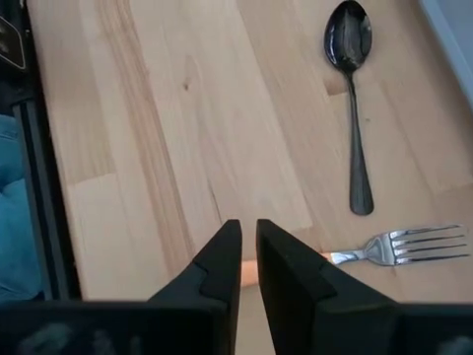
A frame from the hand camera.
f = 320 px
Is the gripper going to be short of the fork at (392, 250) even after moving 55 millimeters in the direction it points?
yes
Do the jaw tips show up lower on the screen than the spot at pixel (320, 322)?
no
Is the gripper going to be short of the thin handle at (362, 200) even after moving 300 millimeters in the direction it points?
no
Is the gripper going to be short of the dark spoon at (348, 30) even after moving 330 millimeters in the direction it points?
no
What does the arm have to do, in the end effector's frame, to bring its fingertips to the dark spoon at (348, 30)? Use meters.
right 0.093; up 0.078; forward 0.195
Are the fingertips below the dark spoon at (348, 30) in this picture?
yes
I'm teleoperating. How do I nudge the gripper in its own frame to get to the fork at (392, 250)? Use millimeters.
right 115; down 77; forward 106
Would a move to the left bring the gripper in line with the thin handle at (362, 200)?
no
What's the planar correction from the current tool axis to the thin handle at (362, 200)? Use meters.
right 0.096; down 0.046
